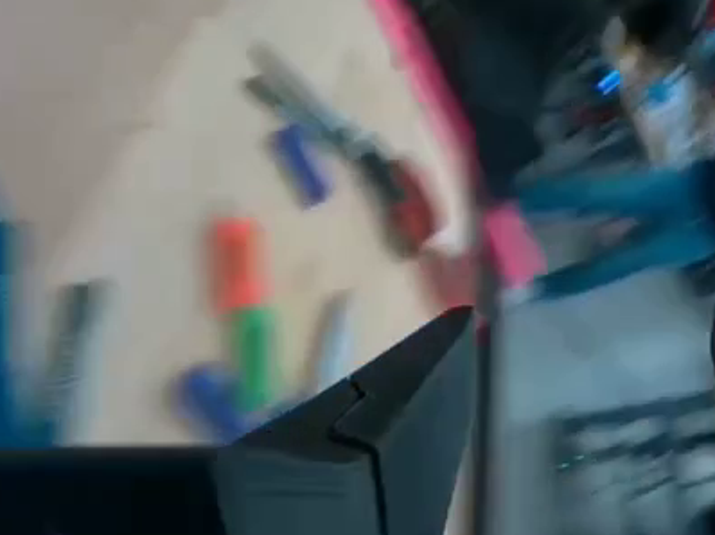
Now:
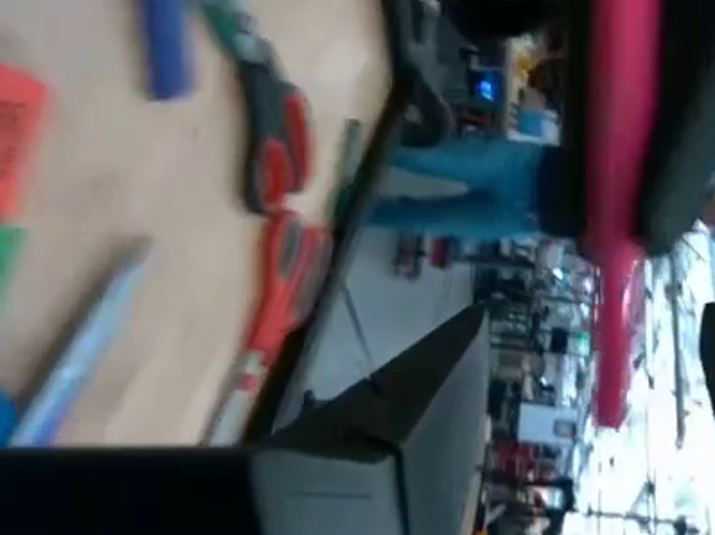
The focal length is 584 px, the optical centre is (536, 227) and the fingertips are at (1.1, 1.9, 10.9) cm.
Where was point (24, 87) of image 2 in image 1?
[239, 225]
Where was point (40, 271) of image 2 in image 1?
[292, 327]
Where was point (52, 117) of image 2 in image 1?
[263, 236]
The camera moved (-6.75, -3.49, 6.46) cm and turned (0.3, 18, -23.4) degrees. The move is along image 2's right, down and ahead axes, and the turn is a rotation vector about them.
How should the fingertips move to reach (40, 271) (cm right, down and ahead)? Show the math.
Match in image 1: (292, 327)
Lens distortion: small
With the camera's turn undone = (292, 327) rotated by (-0.3, -18, 23.4) degrees = (12, 181)
Parallax in y = 181 - 271 = -90 px
Pixels from centre = 181 - 227 = -46 px
Depth = (focal length * move down - pixels from centre * move ahead) / parallax = (584 * (-3.49) - (-46) * 6.46) / (-90) = (-2038.16 - (-297.16)) / (-90) = -1741 / (-90) = 19.3 cm
Right of the camera ≈ -16.6 cm
Down from the camera ≈ 1.5 cm
Offset = (right, down, depth) - fingertips = (-16.6, 1.5, 19.3) - (1.1, 1.9, 10.9) = (-17.7, -0.4, 8.4) cm
Between the fingers? no
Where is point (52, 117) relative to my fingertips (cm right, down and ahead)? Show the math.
Match in image 1: (263, 236)
Lens distortion: small
With the camera's turn undone = (263, 236) rotated by (-0.3, -18, 23.4) degrees = (21, 64)
Parallax in y = 64 - 117 = -53 px
Pixels from centre = 64 - 227 = -163 px
Depth = (focal length * move down - pixels from centre * move ahead) / parallax = (584 * (-3.49) - (-163) * 6.46) / (-53) = (-2038.16 - (-1052.98)) / (-53) = -985.18 / (-53) = 18.6 cm
Right of the camera ≈ -15.6 cm
Down from the camera ≈ -3.6 cm
Offset = (right, down, depth) - fingertips = (-15.6, -3.6, 18.6) - (1.1, 1.9, 10.9) = (-16.7, -5.5, 7.7) cm
Between the fingers? no
